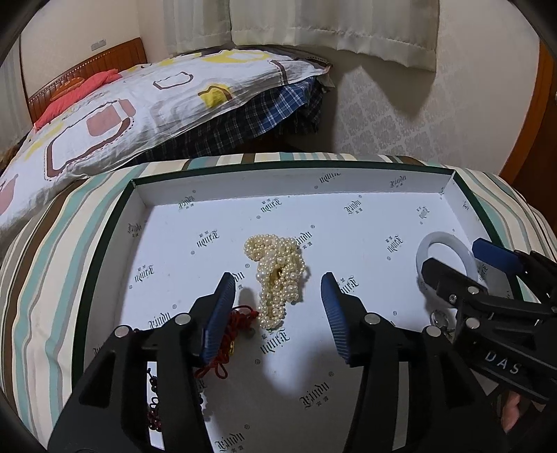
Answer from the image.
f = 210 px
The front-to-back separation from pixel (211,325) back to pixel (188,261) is 7 cm.
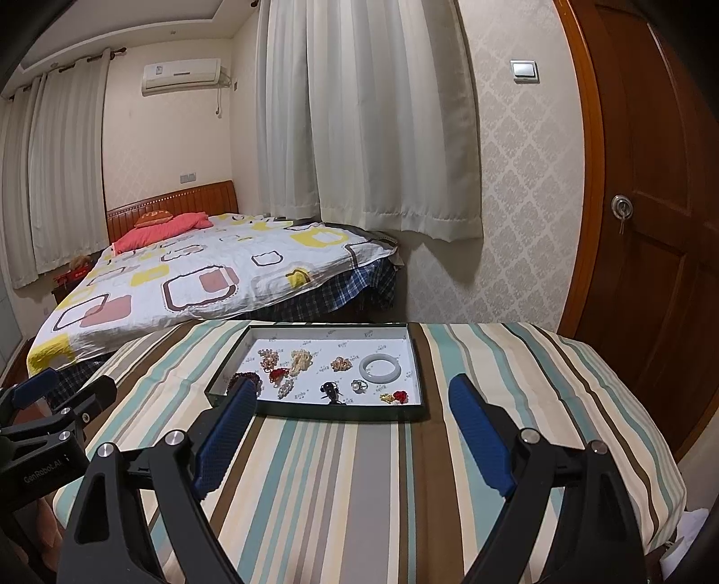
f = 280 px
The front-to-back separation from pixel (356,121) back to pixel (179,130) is 101 cm.
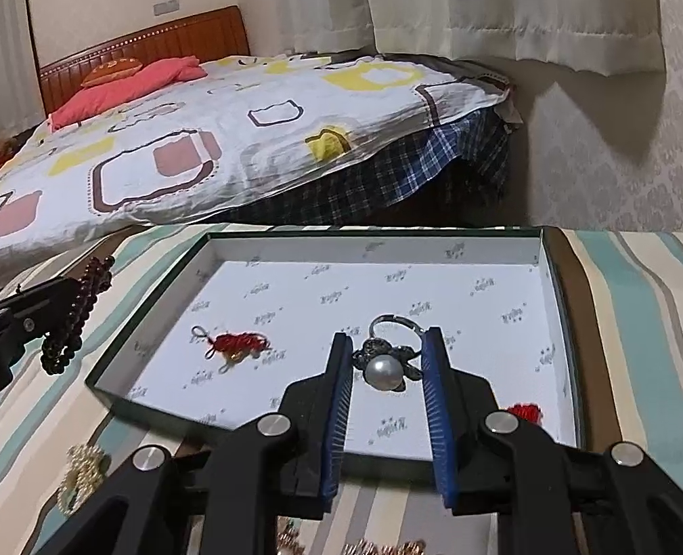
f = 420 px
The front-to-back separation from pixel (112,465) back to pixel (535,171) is 67 cm.
